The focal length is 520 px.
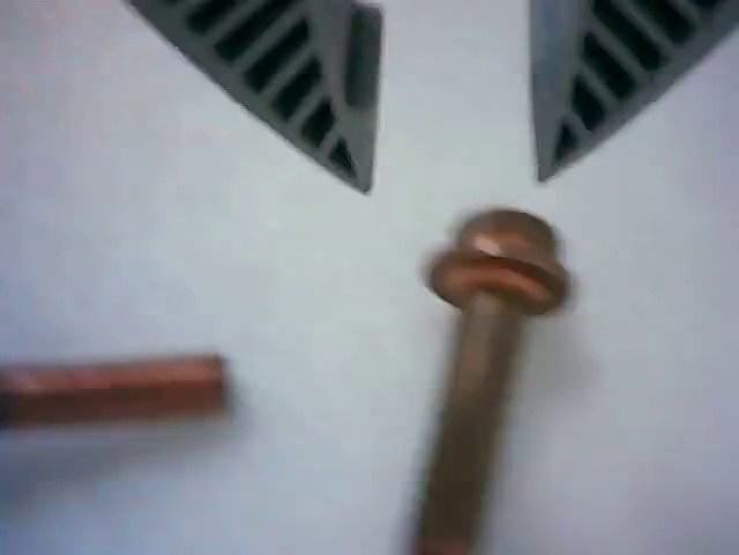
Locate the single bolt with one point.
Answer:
(484,360)

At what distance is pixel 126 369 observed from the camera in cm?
18.9
